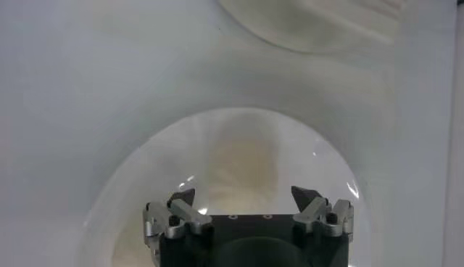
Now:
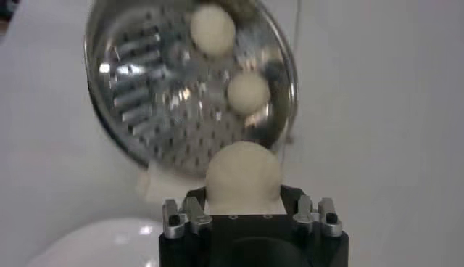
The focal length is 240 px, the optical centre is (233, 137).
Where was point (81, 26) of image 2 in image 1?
out of view
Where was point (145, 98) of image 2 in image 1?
out of view
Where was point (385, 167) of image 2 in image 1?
out of view
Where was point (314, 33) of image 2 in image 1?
out of view
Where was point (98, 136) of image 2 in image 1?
out of view
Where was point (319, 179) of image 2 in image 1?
out of view
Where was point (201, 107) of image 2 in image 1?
out of view
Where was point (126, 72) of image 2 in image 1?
out of view
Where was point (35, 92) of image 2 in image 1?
out of view
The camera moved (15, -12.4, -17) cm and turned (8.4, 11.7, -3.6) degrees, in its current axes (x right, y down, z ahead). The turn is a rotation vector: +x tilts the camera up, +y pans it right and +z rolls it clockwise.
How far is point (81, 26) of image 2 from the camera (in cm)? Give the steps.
Match in image 1: out of view, so can't triangulate
Depth by eye ≈ 45.4 cm
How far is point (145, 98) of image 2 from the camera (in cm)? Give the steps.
Match in image 1: out of view, so can't triangulate
Depth by eye ≈ 34.2 cm
